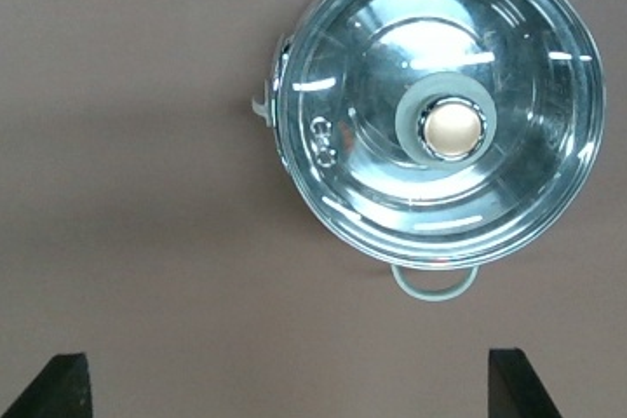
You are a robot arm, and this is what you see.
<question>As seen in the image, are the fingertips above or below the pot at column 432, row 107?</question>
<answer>below</answer>
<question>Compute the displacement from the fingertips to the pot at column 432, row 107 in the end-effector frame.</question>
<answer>7.8 cm to the right / 3.3 cm up / 29.0 cm forward</answer>
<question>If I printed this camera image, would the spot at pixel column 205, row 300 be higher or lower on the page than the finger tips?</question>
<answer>higher</answer>
